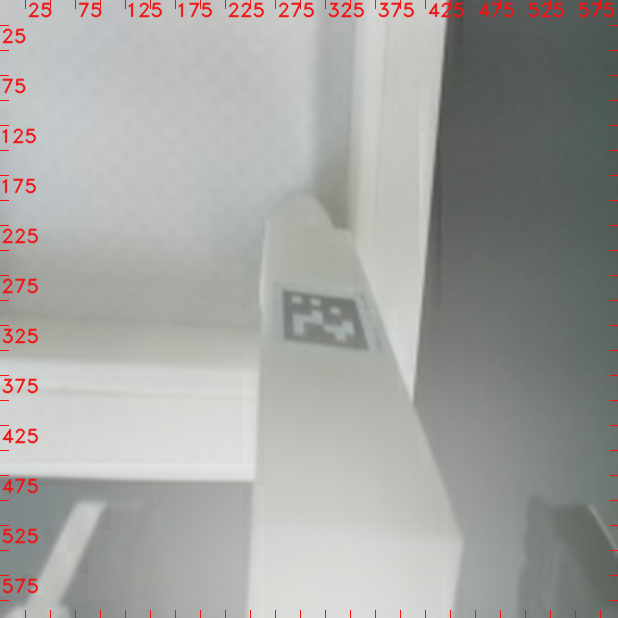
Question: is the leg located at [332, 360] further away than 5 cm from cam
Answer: Yes.

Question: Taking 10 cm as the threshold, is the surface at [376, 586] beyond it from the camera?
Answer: No.

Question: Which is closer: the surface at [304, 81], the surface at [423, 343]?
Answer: The surface at [304, 81].

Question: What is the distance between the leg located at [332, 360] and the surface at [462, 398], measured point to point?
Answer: Approx. 13.0 cm.

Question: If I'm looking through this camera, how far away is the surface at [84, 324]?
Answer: Approx. 18.0 cm.

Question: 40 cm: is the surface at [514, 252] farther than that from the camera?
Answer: No.

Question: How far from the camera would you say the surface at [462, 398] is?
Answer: Approx. 21.0 cm.

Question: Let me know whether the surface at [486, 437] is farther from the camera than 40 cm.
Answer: No.

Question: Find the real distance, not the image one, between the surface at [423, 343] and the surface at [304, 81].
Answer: Approx. 8.6 cm.

